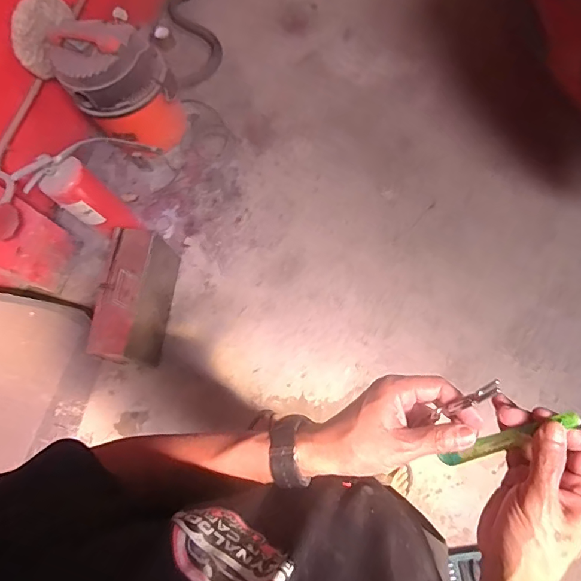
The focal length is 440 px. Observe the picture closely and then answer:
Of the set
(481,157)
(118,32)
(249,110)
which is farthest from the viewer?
(249,110)

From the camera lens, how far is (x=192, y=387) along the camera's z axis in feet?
4.740

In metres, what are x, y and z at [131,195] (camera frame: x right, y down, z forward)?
(-0.601, -0.363, 1.687)

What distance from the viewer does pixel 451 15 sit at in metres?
1.643

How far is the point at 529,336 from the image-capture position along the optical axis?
1327 millimetres

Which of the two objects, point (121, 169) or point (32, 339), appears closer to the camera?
point (32, 339)

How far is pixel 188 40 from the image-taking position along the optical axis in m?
1.811

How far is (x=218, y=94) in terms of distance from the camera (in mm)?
1748

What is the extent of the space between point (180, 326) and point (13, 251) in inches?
21.02

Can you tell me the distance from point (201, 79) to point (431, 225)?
109.5cm

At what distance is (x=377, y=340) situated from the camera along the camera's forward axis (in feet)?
4.672

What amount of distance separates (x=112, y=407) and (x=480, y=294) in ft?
4.055

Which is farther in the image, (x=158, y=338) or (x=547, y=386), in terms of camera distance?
(x=158, y=338)

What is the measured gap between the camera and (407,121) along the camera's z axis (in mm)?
1602

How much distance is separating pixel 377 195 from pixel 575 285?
2.353ft

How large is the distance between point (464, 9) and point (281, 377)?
5.139 feet

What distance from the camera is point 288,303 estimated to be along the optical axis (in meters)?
1.497

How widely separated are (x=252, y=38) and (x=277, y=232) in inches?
35.52

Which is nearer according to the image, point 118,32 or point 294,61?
point 118,32

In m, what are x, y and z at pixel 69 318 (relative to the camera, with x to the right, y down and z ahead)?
(-0.675, 0.081, 1.396)

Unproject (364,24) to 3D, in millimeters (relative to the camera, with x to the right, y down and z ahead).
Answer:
(311, -1112, 1756)

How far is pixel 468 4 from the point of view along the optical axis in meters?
1.623

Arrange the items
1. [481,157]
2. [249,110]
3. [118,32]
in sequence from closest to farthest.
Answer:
[118,32], [481,157], [249,110]
